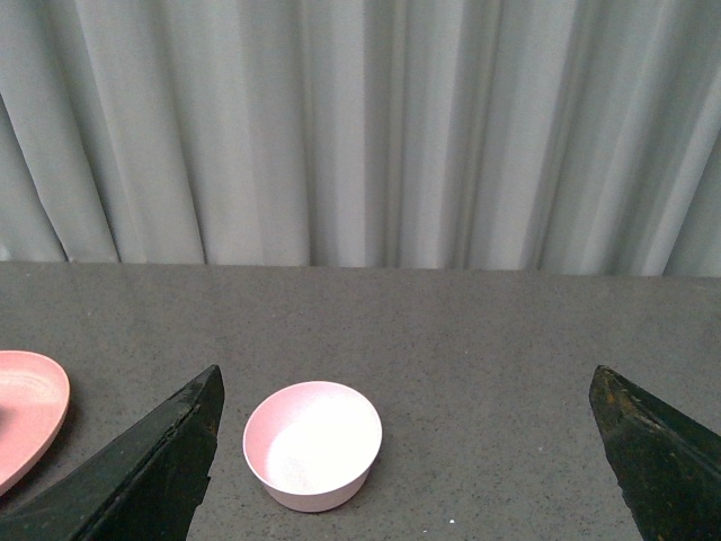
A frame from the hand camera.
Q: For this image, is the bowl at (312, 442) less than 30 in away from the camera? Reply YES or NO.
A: YES
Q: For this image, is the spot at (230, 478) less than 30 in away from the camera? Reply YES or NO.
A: YES
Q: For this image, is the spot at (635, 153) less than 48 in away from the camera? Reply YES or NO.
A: YES
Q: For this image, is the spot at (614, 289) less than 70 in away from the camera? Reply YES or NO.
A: YES
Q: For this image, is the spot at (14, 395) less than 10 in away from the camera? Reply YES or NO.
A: NO
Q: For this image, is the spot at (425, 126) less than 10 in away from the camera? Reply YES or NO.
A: NO
